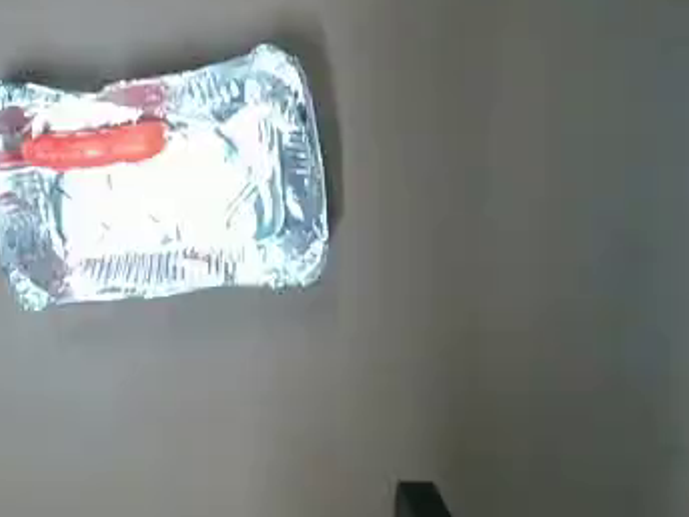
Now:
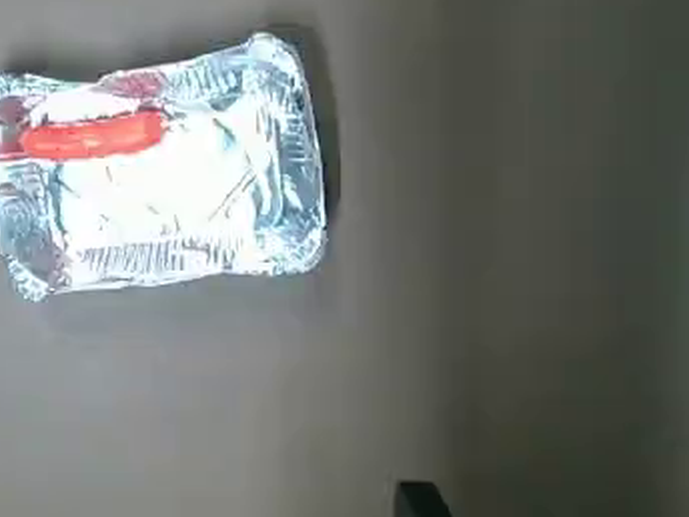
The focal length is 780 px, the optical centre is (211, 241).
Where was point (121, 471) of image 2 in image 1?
[120, 477]
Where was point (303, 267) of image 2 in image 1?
[304, 279]
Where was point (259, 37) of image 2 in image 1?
[262, 48]
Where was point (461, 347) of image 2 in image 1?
[459, 356]
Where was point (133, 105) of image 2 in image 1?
[135, 115]
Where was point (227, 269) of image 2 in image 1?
[228, 280]
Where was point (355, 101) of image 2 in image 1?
[357, 112]
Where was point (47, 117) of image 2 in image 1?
[48, 126]
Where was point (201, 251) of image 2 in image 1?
[202, 262]
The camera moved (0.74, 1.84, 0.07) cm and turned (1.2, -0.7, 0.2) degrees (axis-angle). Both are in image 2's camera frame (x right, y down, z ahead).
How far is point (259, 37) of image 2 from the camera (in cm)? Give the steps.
Same point in image 1: (262, 48)
Lens distortion: small
Without the rotation = (262, 48) rotated by (-1.2, 0.7, -0.2) degrees = (271, 65)
Disparity in y = 65 - 37 = 28 px
Pixels from centre = 65 - 241 = -176 px
Depth = (focal length * move down - pixels from centre * move ahead) / disparity = (780 * 1.84 - (-176) * 0.07) / 28 = (1435.2 - (-12.32)) / 28 = 1447.52 / 28 = 51.7 cm
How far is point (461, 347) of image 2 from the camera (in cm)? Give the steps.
Same point in image 1: (459, 356)
Lens distortion: small
Without the rotation = (459, 356) rotated by (-1.2, 0.7, -0.2) degrees = (471, 372)
Disparity in y = 372 - 347 = 25 px
Pixels from centre = 372 - 241 = 131 px
Depth = (focal length * move down - pixels from centre * move ahead) / disparity = (780 * 1.84 - 131 * 0.07) / 25 = (1435.2 - 9.17) / 25 = 1426.03 / 25 = 57.0 cm
